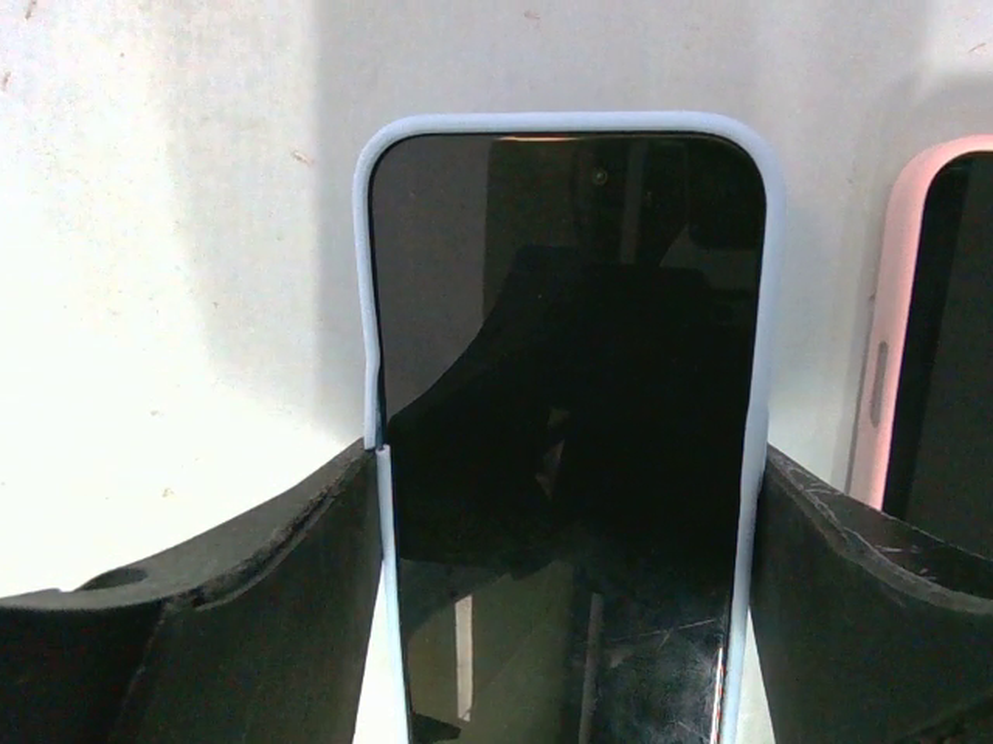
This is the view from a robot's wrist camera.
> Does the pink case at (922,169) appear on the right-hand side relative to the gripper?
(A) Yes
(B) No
(A)
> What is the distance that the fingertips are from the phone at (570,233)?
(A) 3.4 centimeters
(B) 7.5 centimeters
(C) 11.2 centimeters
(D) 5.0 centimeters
(D)
